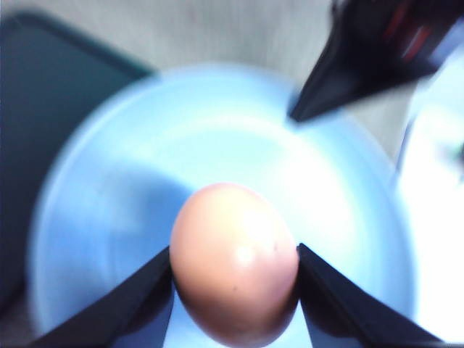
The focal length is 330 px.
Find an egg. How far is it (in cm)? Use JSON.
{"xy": [234, 257], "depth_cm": 10.1}
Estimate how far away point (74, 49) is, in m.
0.29
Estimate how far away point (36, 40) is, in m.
0.28
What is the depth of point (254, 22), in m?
0.35
